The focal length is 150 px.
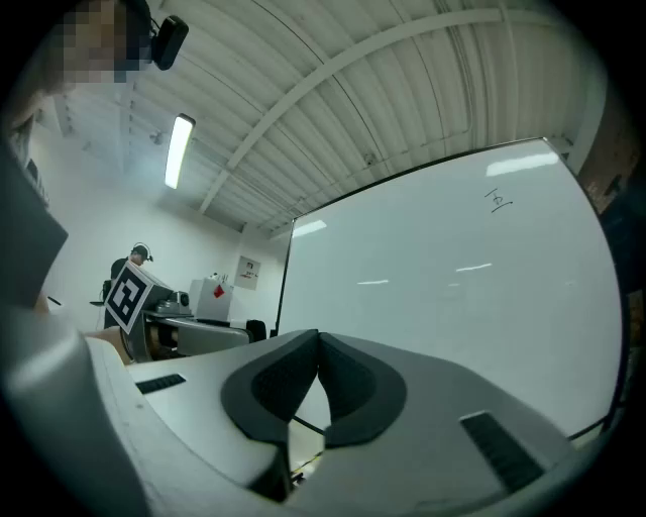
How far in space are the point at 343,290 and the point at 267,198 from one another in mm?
2196

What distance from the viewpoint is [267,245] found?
304.3 cm

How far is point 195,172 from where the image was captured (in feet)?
5.27

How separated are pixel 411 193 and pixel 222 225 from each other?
2.96m

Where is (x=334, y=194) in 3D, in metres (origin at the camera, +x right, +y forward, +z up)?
(0.165, 2.059, 0.890)

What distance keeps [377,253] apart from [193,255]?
2742 mm

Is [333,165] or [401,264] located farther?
[333,165]

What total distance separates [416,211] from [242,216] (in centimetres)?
292.5

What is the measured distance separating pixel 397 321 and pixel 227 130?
211.2 centimetres

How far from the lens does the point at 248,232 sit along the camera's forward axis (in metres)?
2.76

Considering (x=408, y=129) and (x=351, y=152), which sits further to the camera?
(x=351, y=152)

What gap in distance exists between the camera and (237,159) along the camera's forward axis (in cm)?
137.2

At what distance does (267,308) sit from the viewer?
2762mm

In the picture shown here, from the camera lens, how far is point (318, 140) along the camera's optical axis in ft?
4.46

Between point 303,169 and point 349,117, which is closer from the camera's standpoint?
point 349,117

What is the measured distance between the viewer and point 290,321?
0.54 m

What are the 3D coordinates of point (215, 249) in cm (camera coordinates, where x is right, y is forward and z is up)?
(-185.5, 231.8, 12.8)

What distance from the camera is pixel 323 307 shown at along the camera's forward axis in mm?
477

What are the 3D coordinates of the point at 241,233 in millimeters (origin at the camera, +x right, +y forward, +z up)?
(-1570, 2732, 456)

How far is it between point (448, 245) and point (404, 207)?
178 millimetres

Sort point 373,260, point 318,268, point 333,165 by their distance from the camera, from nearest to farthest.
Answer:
point 373,260 → point 318,268 → point 333,165

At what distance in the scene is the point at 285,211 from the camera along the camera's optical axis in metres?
2.48

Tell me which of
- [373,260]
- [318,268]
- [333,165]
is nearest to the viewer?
[373,260]
